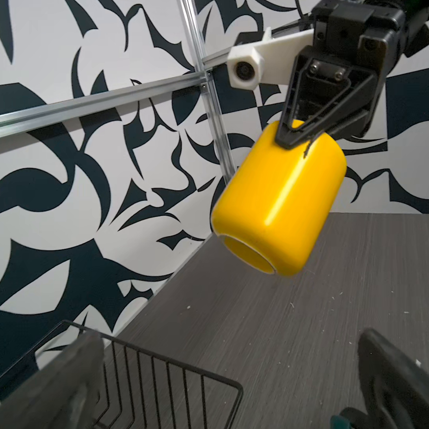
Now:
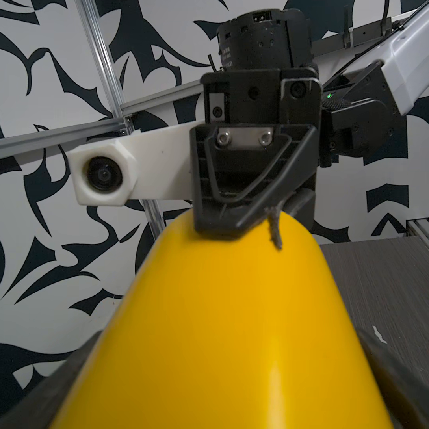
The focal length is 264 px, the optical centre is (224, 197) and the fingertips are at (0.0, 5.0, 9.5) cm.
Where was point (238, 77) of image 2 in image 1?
[334, 18]
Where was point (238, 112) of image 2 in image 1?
[331, 45]
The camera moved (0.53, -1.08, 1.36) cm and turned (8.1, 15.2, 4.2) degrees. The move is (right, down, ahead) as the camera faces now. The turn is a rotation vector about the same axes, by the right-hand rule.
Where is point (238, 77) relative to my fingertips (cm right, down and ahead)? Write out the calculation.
Match in image 1: (334, 18)
Lens distortion: small, but non-square pixels can throw off triangulation
Estimated depth ≈ 14.8 cm
Right of the camera ≈ 0.7 cm
Down from the camera ≈ -6.3 cm
From the fingertips = (right, down, depth) - fingertips = (0.7, -6.3, 14.8) - (0.0, 5.0, 9.5) = (0.7, -11.3, 5.3) cm
Between the fingers? no
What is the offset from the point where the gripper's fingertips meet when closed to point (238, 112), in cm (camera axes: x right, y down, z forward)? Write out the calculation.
Match in image 1: (331, 45)
Lens distortion: small, but non-square pixels can throw off triangulation
Estimated depth ≈ 15.1 cm
Right of the camera ≈ 0.7 cm
Down from the camera ≈ -4.6 cm
From the fingertips = (right, down, depth) - fingertips = (0.7, -4.6, 15.1) - (0.0, 5.0, 9.5) = (0.7, -9.6, 5.6) cm
Between the fingers? no
